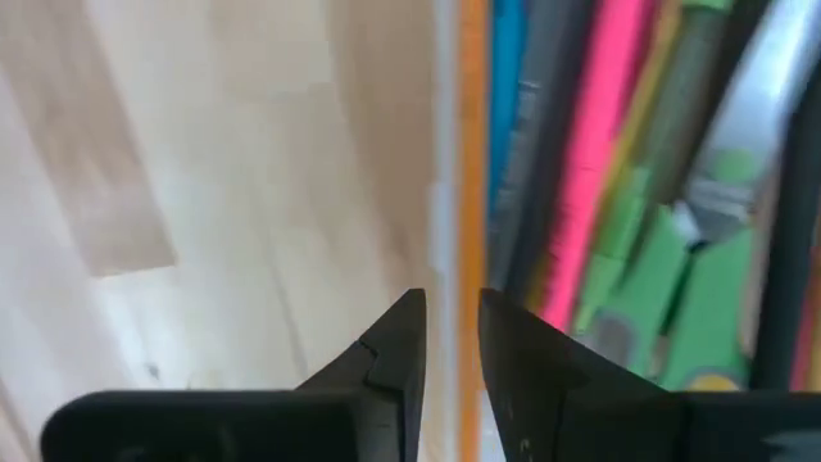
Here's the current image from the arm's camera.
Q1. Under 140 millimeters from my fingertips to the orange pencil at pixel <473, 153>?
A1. yep

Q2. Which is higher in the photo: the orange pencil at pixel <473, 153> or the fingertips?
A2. the orange pencil at pixel <473, 153>

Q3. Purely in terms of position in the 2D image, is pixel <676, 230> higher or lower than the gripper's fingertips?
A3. higher

